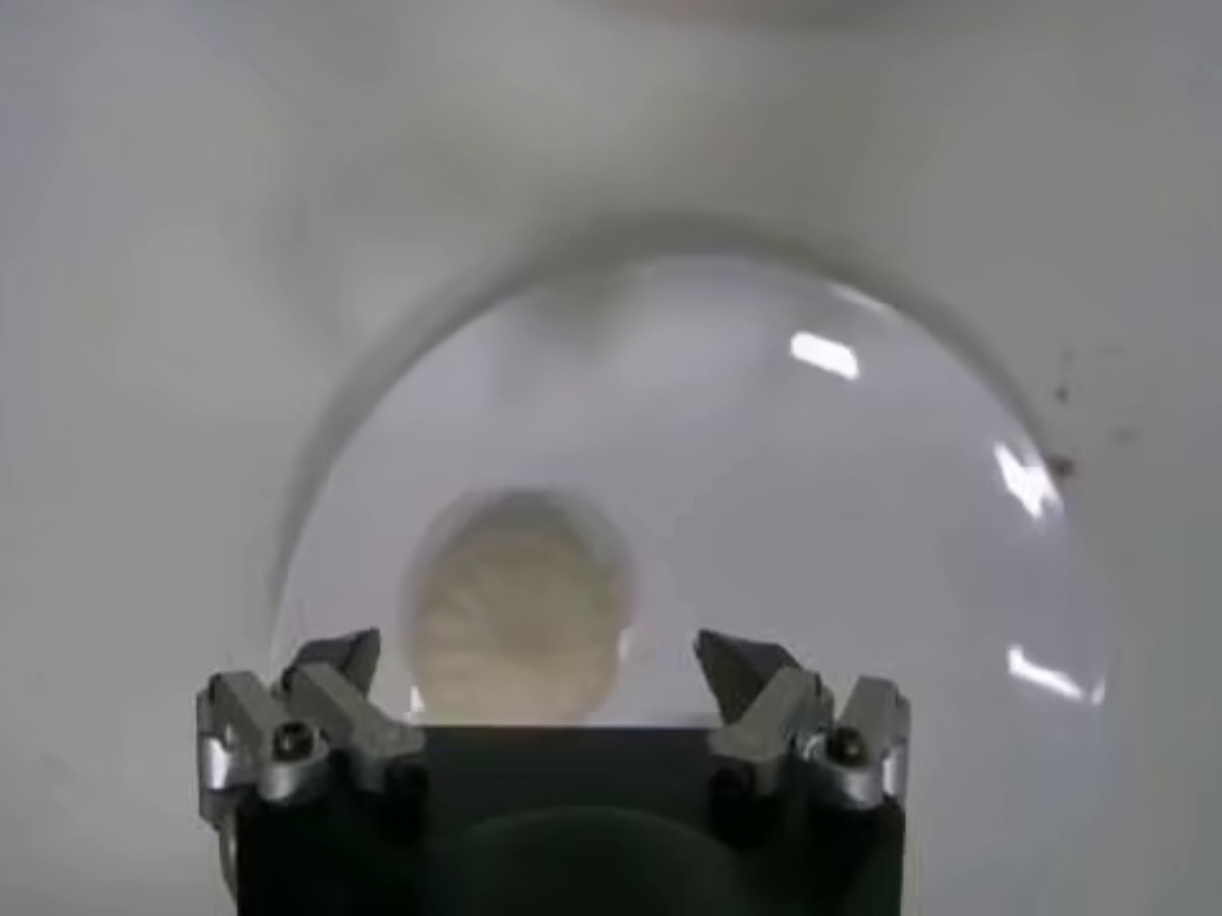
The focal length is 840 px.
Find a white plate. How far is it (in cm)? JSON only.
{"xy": [802, 458], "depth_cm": 32.0}
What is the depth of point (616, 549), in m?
0.32
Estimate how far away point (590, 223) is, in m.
0.33
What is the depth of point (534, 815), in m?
0.14
